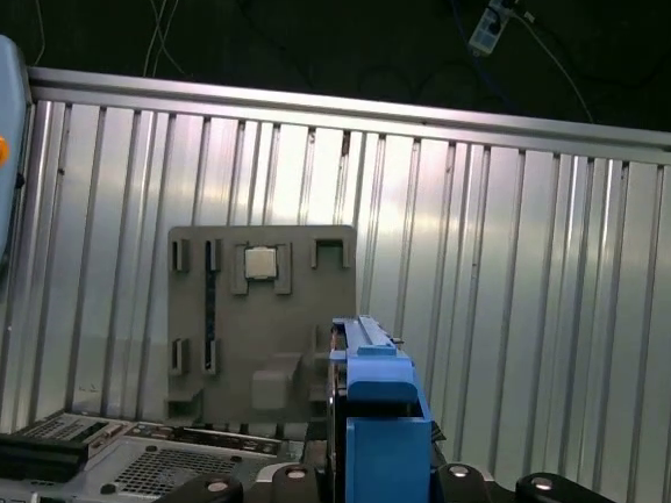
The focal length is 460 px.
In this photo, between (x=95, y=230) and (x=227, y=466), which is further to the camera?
(x=95, y=230)

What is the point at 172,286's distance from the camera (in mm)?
511

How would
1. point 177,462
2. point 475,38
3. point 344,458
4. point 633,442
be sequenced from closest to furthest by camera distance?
point 344,458 < point 177,462 < point 633,442 < point 475,38

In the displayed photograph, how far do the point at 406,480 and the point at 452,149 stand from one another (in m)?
0.472

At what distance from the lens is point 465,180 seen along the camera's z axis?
20.79 inches

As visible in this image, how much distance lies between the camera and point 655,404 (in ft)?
1.669

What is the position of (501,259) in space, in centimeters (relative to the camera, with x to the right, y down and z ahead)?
(18.8, 0.9, 52.0)

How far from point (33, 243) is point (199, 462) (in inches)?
12.50

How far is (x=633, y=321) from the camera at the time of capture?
0.515 m

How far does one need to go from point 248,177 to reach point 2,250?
0.892ft

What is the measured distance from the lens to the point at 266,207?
0.525 m

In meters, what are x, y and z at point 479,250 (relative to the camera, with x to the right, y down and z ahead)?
(0.164, -0.001, 0.523)

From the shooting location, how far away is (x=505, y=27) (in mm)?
1392

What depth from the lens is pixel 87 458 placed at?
0.386 m

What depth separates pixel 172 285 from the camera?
0.511m

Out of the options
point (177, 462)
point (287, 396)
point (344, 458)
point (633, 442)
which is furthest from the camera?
point (633, 442)

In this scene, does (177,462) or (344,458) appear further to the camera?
(177,462)

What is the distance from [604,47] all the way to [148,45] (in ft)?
4.518

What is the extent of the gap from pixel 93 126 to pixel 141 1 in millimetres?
1110

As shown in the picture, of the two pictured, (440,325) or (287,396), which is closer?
(287,396)

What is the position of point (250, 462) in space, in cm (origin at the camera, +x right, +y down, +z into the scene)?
(-8.0, 20.1, 43.1)

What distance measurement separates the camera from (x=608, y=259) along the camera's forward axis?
20.43 inches

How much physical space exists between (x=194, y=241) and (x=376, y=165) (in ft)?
0.723
